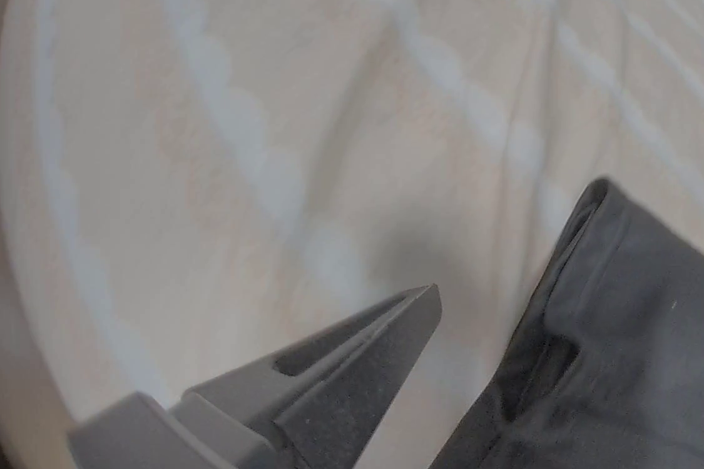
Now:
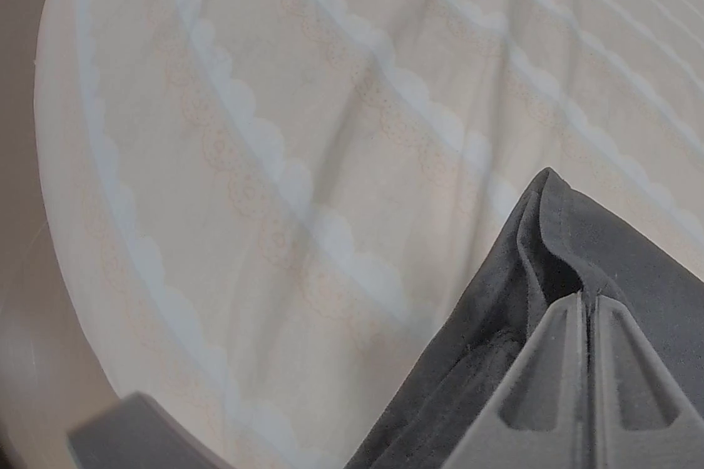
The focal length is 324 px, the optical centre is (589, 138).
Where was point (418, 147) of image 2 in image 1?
[450, 138]
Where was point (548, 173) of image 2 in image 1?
[606, 186]
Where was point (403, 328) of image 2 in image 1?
[435, 385]
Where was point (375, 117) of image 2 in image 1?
[393, 95]
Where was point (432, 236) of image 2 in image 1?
[469, 259]
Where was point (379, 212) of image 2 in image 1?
[397, 227]
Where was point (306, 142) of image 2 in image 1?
[298, 125]
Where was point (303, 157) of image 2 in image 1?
[291, 145]
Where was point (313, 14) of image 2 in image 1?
out of view
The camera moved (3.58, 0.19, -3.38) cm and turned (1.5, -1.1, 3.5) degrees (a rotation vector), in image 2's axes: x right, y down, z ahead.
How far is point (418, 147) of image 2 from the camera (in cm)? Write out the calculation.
In image 1: (450, 138)
Lens distortion: too large to triangulate
Depth ≈ 15.2 cm
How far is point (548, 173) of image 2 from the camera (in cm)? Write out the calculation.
In image 1: (606, 186)
Lens distortion: small
Without the rotation = (606, 186) rotated by (-1.5, 1.1, -3.5) degrees = (616, 193)
Shift in x = 616 − 548 = 68 px
Pixels from centre = 616 − 589 = 27 px
Depth = (focal length × move right − pixels from centre × move ahead) ÷ shift = (324 × 3.58 − 27 × (-3.38)) ÷ 68 = (1159.92 − (-91.26)) ÷ 68 = 1251.18 ÷ 68 = 18.4 cm
